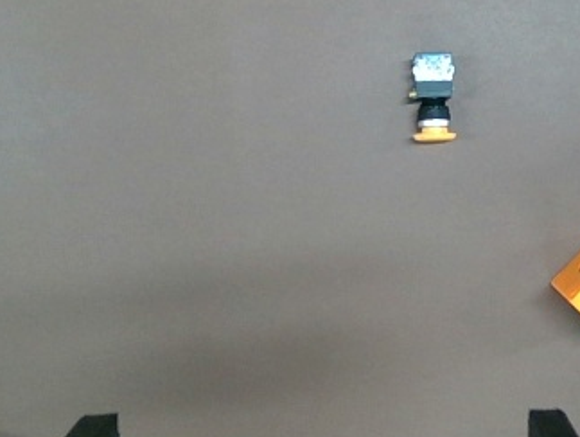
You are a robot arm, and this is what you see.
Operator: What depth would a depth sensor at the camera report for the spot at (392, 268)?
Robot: 25.7 inches
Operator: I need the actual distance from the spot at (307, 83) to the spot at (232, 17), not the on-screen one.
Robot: 3.7 inches
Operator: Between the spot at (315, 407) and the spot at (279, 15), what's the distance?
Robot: 14.7 inches
